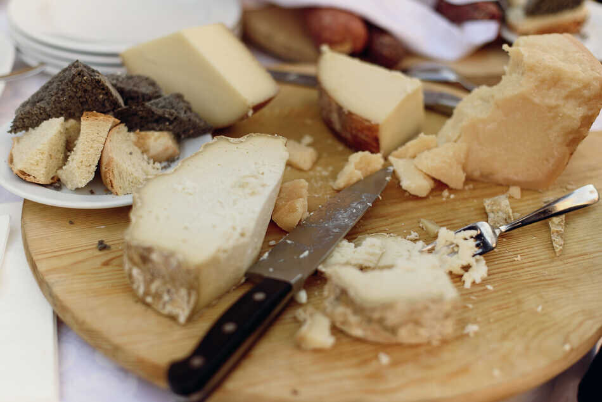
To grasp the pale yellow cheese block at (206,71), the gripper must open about 84 mm.
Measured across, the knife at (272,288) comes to 34 mm.
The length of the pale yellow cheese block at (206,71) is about 142 mm.
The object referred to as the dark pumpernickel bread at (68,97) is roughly 83 mm long.
